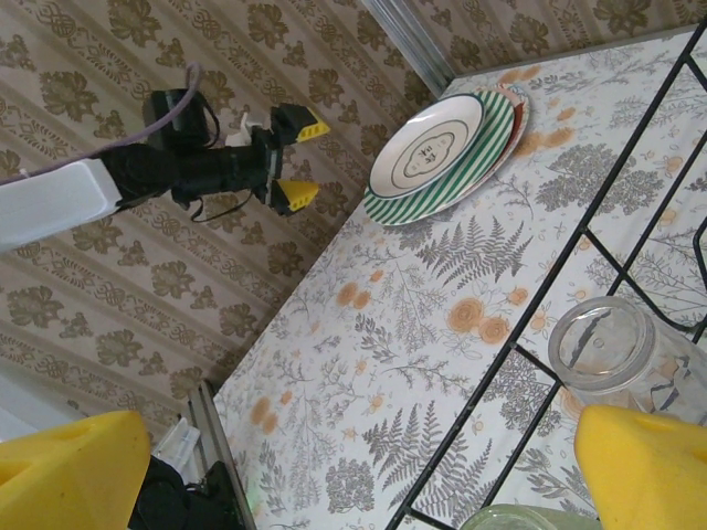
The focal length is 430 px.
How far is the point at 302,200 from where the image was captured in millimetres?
632

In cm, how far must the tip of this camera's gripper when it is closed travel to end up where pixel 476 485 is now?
29.1

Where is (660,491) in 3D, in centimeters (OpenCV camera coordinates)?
(5.0, 3.7, 7.0)

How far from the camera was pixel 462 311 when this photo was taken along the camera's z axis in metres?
0.448

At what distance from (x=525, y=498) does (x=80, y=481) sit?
31.3cm

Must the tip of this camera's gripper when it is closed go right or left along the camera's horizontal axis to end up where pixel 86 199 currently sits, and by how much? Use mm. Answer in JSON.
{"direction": "left", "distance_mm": 272}

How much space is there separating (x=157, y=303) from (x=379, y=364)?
427mm

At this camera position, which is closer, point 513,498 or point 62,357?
point 513,498

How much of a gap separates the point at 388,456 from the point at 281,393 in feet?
0.738

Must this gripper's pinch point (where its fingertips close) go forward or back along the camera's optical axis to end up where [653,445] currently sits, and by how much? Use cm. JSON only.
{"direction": "back", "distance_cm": 2.2}

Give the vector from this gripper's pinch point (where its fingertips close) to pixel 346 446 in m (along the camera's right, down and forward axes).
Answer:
(-0.012, 0.156, 0.358)

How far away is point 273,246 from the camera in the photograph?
78.6 cm

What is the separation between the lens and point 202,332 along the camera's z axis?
2.504ft

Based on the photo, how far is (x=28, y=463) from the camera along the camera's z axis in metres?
0.070

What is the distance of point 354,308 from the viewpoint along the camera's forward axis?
1.920ft

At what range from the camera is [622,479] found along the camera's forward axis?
0.261 feet

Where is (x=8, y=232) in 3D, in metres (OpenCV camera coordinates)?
(-0.317, -0.029, 0.388)

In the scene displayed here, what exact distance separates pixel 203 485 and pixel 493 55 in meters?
0.795

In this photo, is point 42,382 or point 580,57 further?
point 42,382

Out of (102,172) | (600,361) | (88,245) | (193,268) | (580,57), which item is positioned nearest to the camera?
(600,361)

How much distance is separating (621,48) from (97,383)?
892 millimetres

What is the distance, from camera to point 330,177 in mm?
804

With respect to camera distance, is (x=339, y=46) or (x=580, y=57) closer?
(x=580, y=57)

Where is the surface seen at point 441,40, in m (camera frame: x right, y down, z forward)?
(0.153, -0.406, 0.775)

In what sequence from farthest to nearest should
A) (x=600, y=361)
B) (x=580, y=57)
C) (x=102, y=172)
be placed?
(x=580, y=57), (x=102, y=172), (x=600, y=361)

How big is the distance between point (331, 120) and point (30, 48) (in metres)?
0.444

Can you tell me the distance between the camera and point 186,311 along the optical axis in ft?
2.432
